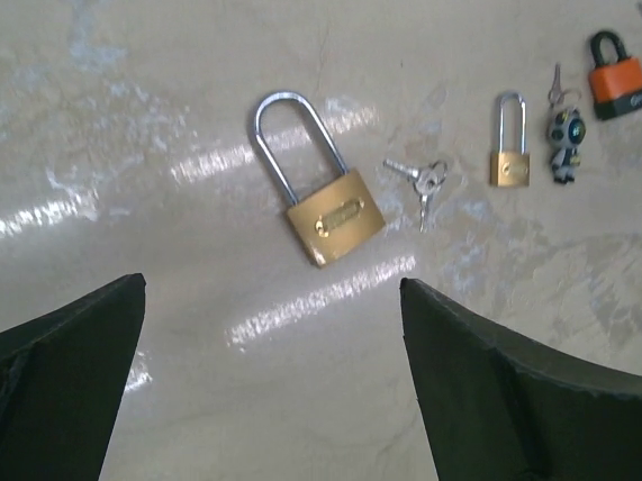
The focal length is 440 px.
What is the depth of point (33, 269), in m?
0.252
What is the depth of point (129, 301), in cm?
13.4
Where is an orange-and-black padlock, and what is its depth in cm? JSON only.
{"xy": [618, 84], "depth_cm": 34.8}
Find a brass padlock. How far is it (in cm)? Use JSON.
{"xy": [338, 217], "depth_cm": 28.7}
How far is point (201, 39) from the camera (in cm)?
27.7
